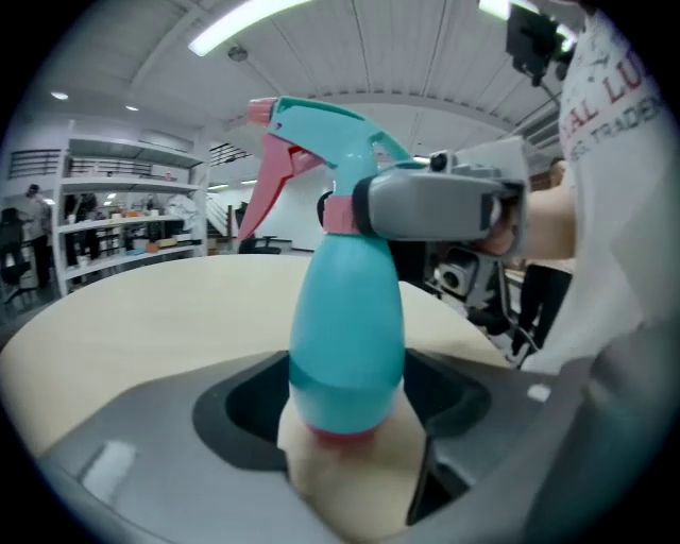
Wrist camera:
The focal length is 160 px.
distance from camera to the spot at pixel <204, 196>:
1.8 m
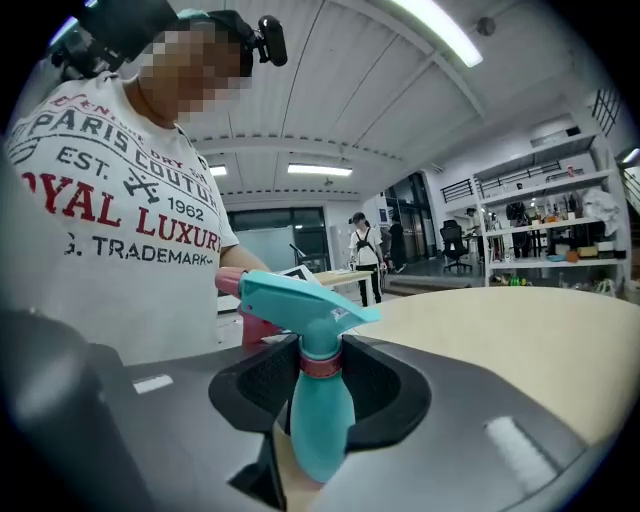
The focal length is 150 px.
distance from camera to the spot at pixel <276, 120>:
1.6 m
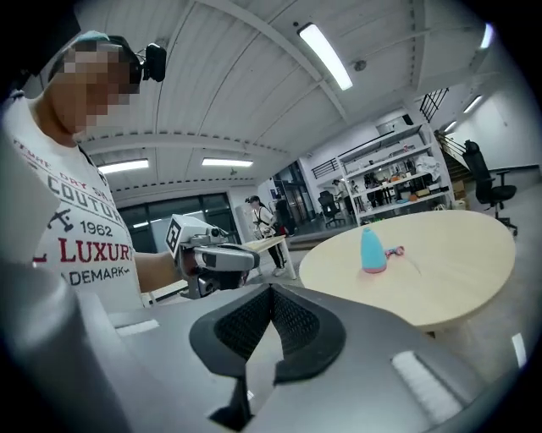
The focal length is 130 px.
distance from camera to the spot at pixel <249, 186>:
4.9 m
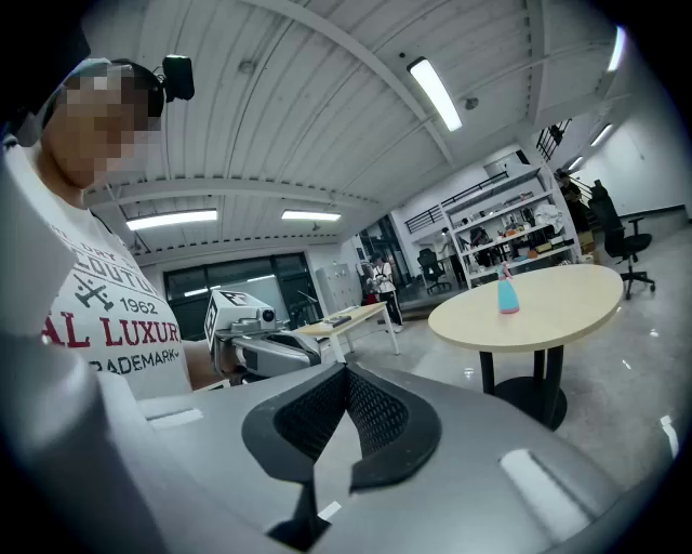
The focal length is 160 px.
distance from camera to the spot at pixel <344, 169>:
2.3 m
